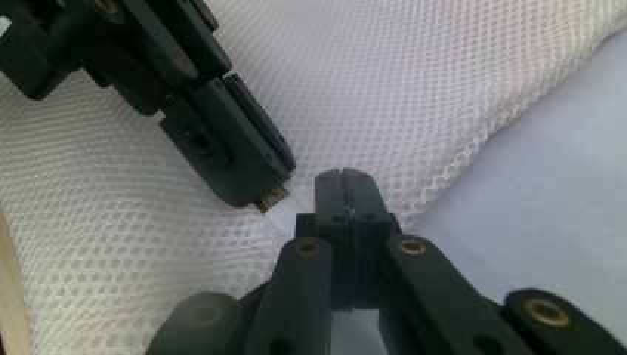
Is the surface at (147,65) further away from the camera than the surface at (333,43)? no
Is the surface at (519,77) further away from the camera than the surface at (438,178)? yes
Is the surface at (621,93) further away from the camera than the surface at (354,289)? yes
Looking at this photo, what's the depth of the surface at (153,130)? 120 mm
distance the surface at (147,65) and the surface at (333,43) 99 mm
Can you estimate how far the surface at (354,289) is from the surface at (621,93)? 155 mm
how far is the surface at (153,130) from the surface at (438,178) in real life 103 mm
